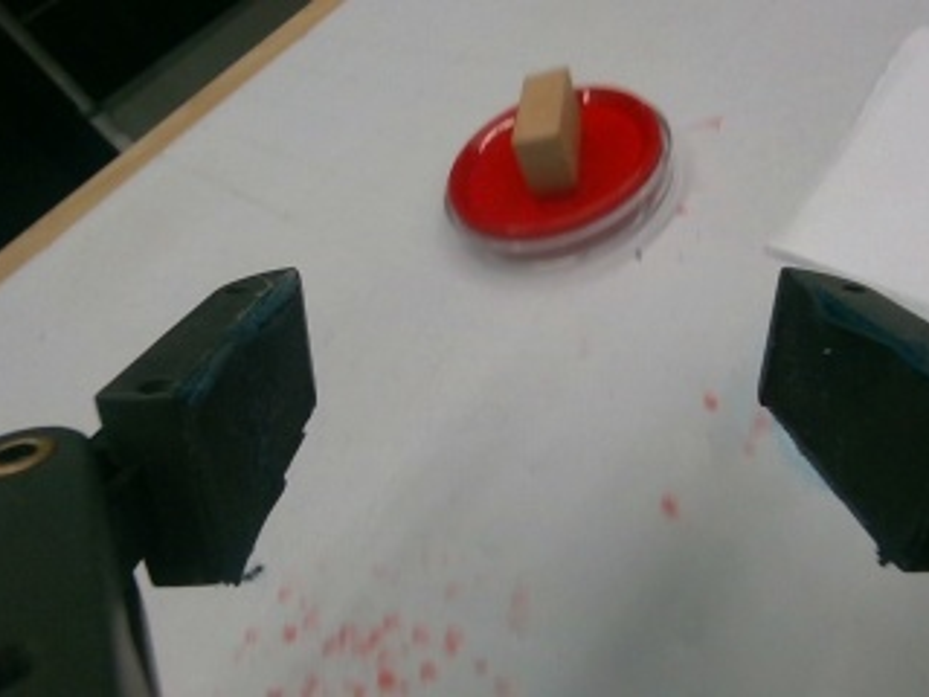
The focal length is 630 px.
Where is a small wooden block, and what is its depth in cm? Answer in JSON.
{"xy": [544, 123], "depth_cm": 18.8}
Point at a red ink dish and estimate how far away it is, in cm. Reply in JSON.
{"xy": [524, 225], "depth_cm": 19.9}
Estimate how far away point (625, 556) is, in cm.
14.4
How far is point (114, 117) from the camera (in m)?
1.441
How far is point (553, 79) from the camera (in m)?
0.201
